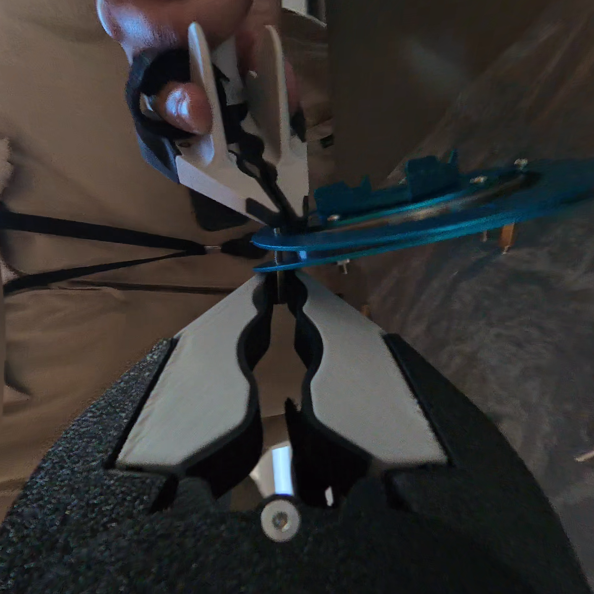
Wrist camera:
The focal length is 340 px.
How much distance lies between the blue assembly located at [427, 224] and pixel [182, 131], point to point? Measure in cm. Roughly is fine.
My estimate is 12 cm.
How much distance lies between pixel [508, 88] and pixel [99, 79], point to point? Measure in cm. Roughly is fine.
My estimate is 32 cm.
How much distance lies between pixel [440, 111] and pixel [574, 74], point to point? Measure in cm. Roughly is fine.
My estimate is 6 cm.
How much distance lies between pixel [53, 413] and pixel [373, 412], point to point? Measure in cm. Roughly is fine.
My estimate is 33 cm.
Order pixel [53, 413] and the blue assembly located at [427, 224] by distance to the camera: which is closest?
The blue assembly located at [427, 224] sits closer.
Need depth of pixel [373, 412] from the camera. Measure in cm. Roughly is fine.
I'd say 7 cm.
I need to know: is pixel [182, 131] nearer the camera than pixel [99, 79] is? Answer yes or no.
yes
